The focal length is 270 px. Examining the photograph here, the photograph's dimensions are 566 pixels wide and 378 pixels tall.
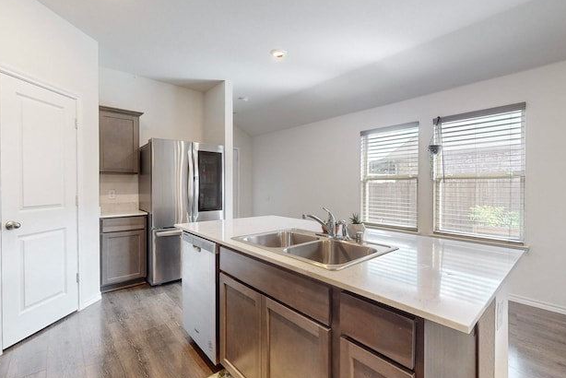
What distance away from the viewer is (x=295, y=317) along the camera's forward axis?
1192mm

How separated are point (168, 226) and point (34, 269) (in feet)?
4.17

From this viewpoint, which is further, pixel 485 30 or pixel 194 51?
pixel 194 51

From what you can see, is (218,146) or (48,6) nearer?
(48,6)

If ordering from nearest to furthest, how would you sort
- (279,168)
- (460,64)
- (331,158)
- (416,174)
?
(460,64) < (416,174) < (331,158) < (279,168)

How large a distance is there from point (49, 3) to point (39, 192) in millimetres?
1589

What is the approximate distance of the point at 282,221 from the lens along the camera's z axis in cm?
247

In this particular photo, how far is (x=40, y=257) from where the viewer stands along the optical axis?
228 centimetres

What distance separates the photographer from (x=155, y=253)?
3246 millimetres

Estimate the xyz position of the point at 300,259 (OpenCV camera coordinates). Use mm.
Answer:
(77, 319, 1228)

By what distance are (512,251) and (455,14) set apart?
193 centimetres

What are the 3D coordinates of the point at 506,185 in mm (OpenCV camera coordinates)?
(2364, -36, 2862)

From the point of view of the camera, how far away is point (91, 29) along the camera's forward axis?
262 cm

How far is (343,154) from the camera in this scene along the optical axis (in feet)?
14.5

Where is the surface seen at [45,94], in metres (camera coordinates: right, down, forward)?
(-2.04, -0.81, 2.30)

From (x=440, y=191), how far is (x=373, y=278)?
2.85m

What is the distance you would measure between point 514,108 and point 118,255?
15.1ft

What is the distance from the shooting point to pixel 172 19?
2.41m

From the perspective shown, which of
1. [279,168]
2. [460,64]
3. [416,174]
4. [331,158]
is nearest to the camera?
[460,64]

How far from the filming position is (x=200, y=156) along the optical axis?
3574mm

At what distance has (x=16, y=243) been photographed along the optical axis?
2.09 meters

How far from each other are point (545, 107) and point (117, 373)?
4212mm

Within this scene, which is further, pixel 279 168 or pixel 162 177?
pixel 279 168
